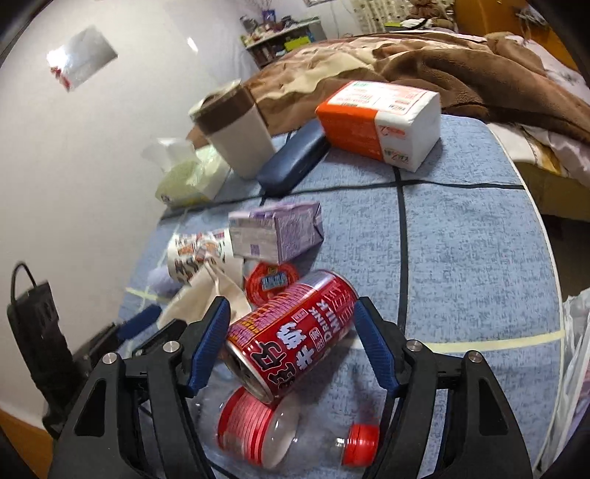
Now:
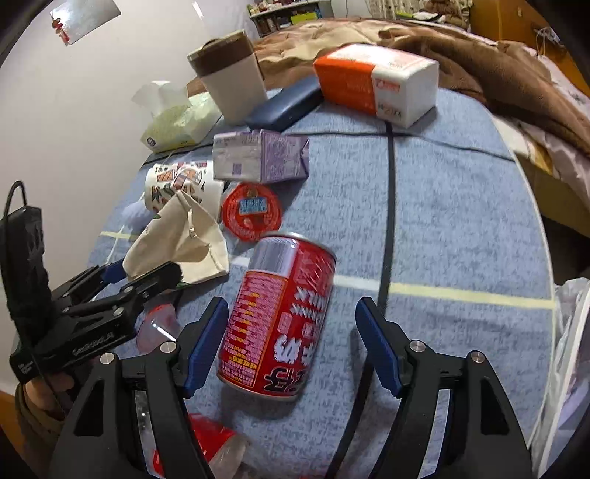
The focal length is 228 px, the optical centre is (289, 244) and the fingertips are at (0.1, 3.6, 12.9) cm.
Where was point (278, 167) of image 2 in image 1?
[294, 243]
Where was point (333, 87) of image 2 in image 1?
[338, 134]
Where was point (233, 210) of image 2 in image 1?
[256, 288]
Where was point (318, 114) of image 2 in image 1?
[326, 165]
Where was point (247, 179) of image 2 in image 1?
[266, 260]
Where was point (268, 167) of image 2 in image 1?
[284, 248]
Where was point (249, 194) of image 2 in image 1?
[269, 272]
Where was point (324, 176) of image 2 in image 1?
[338, 238]
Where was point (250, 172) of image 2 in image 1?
[268, 254]
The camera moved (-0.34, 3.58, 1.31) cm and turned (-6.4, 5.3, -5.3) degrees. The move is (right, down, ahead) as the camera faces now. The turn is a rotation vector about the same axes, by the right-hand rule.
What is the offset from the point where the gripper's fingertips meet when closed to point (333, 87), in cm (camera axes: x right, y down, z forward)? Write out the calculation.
Same point in image 1: (338, 134)
Lens distortion: too large to triangulate
Estimated depth: about 22.6 cm
Right of the camera: about 5.5 cm
Down from the camera: about -19.2 cm
Offset = (right, down, depth) - fingertips = (5.5, -19.2, 22.6) - (0.1, 3.6, 12.9) = (5.4, -22.8, 9.7) cm
Between the fingers? no
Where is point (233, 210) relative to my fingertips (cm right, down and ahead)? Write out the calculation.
Same point in image 1: (256, 288)
Lens distortion: small
With the camera's turn undone = (256, 288) rotated by (6.4, -5.3, 5.3) degrees = (232, 258)
Disparity in y = 258 - 210 = 48 px
Pixels from centre = 258 - 244 = 14 px
Depth = (focal length * move down - pixels from centre * move ahead) / disparity = (228 * 3.58 - 14 * 1.31) / 48 = (816.24 - 18.34) / 48 = 797.9 / 48 = 16.6 cm
Right of the camera: about -4.2 cm
Down from the camera: about -2.6 cm
Offset = (right, down, depth) - fingertips = (-4.2, -2.6, 16.6) - (0.1, 3.6, 12.9) = (-4.3, -6.2, 3.7) cm
Between the fingers? no
